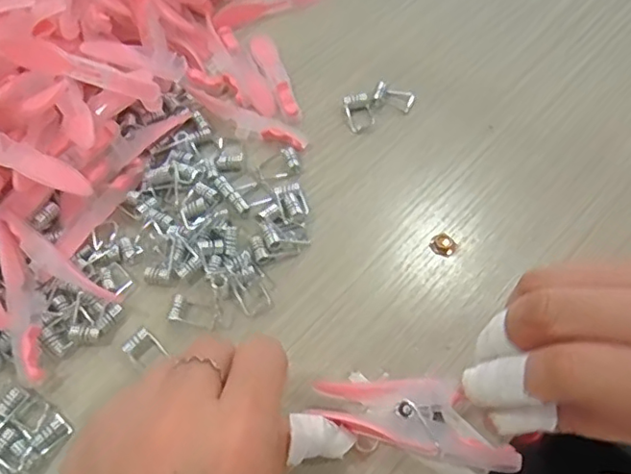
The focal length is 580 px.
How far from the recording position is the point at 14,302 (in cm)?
25.5

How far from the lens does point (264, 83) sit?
0.35 m

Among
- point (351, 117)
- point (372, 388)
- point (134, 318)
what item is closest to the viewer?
point (372, 388)

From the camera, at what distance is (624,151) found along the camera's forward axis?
31.1cm

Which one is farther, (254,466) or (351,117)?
(351,117)

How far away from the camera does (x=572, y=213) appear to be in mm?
291

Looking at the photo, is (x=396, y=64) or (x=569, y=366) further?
(x=396, y=64)

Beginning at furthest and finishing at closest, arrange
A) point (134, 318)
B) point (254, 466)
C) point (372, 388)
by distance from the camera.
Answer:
point (134, 318) > point (372, 388) > point (254, 466)

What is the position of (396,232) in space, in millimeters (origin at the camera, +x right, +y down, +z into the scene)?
(40, -2, 290)

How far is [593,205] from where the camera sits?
294mm

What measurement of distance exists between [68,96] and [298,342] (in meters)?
0.16

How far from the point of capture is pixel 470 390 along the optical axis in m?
0.21

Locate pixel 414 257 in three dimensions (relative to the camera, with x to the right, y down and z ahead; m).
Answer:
(0.047, 0.010, 0.281)

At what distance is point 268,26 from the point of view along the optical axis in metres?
0.37

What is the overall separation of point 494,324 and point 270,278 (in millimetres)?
111

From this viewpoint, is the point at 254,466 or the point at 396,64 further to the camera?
the point at 396,64

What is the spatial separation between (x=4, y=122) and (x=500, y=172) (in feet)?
0.83

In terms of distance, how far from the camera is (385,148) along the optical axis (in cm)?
32.0

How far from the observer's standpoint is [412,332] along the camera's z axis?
0.27m

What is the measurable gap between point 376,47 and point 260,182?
0.12 metres

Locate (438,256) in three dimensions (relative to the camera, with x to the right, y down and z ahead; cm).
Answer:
(5.8, 0.9, 27.9)

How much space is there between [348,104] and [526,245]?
124mm

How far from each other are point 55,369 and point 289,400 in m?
0.11
